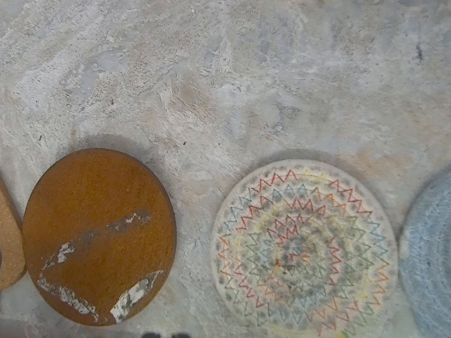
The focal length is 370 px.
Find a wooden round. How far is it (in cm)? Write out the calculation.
Pixel: (99, 218)
Edge pixels: (23, 237), (175, 237)
Size in pixels = 175 - 23 = 152 px
True size ~ 11.0 cm
Distance = focal length * true size / size in pixels = 370 * 11.0 / 152 = 26.8 cm
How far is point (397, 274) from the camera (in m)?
0.220
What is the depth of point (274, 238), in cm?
23.6
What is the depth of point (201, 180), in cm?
25.2
